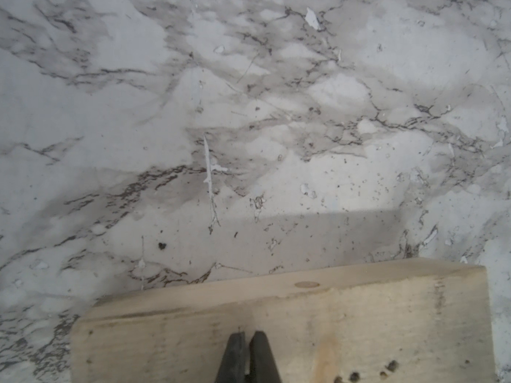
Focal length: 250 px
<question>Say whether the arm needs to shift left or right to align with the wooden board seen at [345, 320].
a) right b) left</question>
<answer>a) right</answer>
